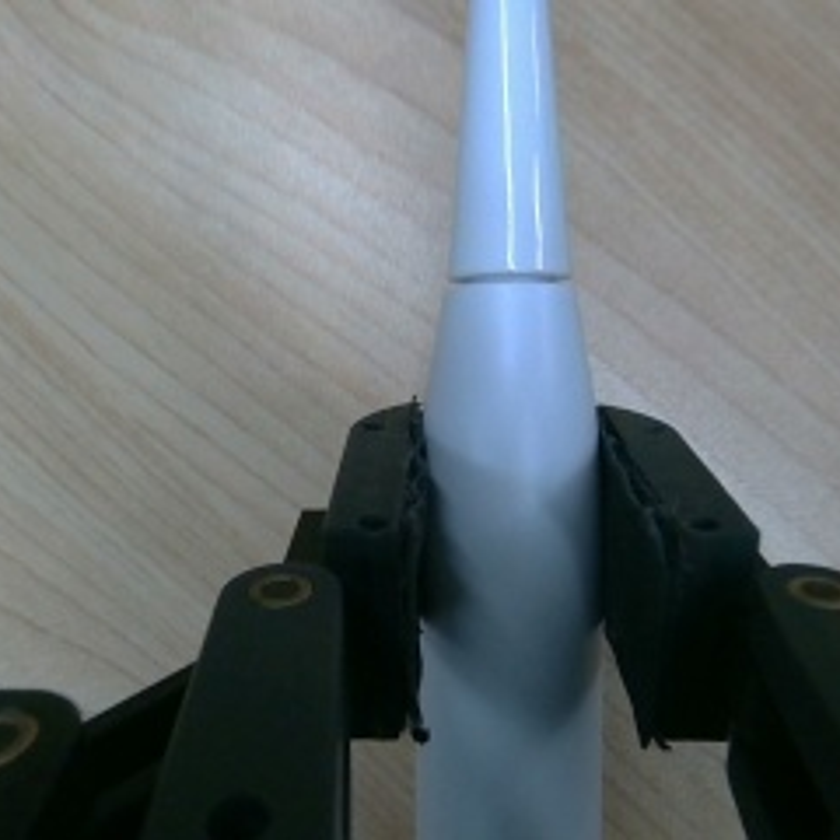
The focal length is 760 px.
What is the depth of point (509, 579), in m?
0.09
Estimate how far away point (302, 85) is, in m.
0.13
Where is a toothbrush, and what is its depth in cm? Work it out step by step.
Location: (509, 757)
Opposite edges: (425, 420), (593, 420)
Span in the image = 593 - 425 = 168 px
True span ≈ 2.1 cm
Distance from the camera = focal length · true span / span in the image = 760 · 2.1 / 168 = 9.5 cm
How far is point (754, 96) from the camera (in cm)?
12.8
